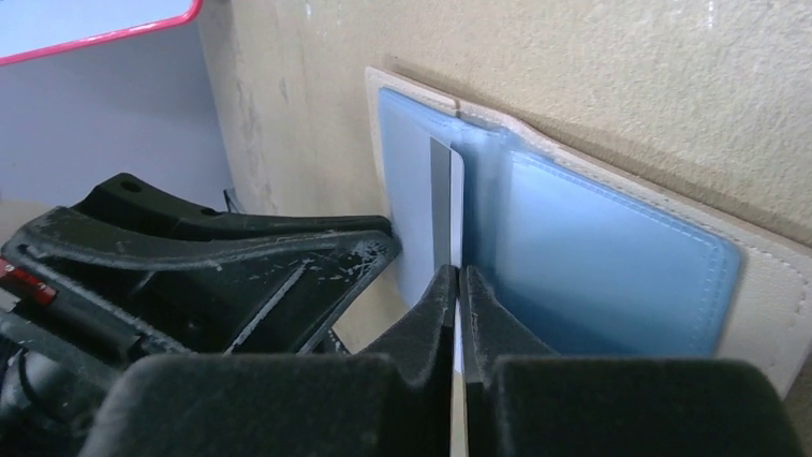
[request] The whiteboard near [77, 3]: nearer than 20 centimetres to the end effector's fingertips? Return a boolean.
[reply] False
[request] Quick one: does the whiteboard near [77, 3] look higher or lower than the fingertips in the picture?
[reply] Higher
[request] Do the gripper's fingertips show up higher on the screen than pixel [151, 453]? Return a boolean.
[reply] True
